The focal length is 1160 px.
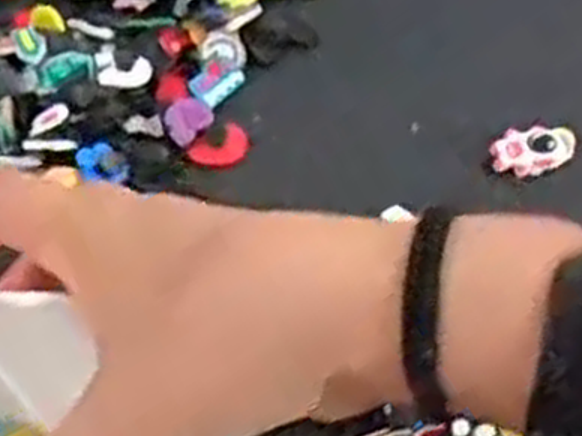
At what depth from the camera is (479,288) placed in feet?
0.829

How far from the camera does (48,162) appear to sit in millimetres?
499

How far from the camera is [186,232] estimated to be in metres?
0.290

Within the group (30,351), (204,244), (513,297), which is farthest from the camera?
(30,351)

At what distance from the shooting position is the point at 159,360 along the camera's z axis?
0.272m

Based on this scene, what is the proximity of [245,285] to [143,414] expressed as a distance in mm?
38

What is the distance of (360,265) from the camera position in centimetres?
26.8

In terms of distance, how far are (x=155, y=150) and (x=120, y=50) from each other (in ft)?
0.221

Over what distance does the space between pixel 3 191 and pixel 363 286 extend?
10.9 centimetres

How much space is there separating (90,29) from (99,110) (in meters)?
0.061

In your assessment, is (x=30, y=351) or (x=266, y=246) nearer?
(x=266, y=246)

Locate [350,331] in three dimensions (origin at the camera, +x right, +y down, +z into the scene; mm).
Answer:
(14, 26, 269)

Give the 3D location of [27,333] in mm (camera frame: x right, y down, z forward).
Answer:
(-75, 33, 334)

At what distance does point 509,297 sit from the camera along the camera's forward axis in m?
0.252

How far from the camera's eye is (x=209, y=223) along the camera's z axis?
288 mm

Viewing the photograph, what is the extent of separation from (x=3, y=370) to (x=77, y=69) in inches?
8.89

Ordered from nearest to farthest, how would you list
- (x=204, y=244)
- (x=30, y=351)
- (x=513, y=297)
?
(x=513, y=297) → (x=204, y=244) → (x=30, y=351)

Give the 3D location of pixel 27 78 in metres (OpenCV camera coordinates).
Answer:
(-0.116, -0.062, 0.513)

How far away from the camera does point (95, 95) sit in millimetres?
516

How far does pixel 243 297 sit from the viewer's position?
0.897ft

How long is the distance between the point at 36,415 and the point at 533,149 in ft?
0.845

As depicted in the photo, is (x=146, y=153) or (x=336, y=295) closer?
(x=336, y=295)

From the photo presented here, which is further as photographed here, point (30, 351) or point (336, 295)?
point (30, 351)
